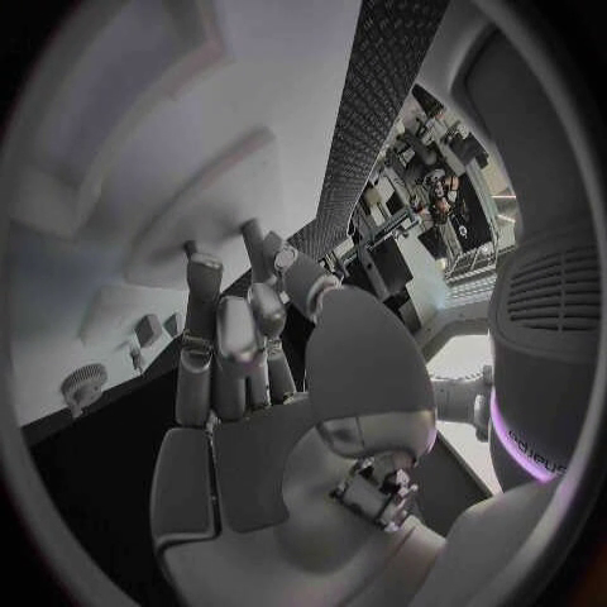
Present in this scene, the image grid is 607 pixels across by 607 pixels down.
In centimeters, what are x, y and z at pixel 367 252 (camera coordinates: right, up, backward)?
(48.0, 28.5, -111.5)

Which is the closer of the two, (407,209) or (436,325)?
(407,209)

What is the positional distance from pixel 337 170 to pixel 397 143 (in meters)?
2.496

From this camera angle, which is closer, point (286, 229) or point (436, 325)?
point (286, 229)

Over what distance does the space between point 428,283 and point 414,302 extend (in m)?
0.456

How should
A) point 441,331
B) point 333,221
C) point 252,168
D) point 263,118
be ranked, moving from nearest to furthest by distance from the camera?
point 263,118
point 252,168
point 333,221
point 441,331

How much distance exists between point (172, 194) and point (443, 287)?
4284mm

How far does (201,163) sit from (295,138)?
2.34 inches

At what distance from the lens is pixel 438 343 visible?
2351 mm

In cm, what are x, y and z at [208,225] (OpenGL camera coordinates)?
(-6.0, 4.0, -9.6)

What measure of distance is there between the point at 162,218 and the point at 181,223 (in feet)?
0.042

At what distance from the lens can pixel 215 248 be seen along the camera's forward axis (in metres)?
0.124

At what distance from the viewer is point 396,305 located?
10.914 ft

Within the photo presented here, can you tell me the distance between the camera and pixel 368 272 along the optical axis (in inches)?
44.23

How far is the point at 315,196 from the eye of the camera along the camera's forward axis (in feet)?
0.587

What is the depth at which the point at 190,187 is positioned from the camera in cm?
6.7

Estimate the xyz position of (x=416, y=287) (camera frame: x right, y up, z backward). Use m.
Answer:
(2.507, 0.253, -3.090)

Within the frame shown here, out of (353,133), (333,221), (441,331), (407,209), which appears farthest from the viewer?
(441,331)

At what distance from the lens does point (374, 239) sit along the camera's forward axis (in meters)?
1.122

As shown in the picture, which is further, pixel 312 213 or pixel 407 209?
pixel 407 209

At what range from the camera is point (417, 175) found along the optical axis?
1.604 m

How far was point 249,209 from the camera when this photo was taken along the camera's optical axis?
117 mm

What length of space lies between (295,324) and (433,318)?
3.078 metres
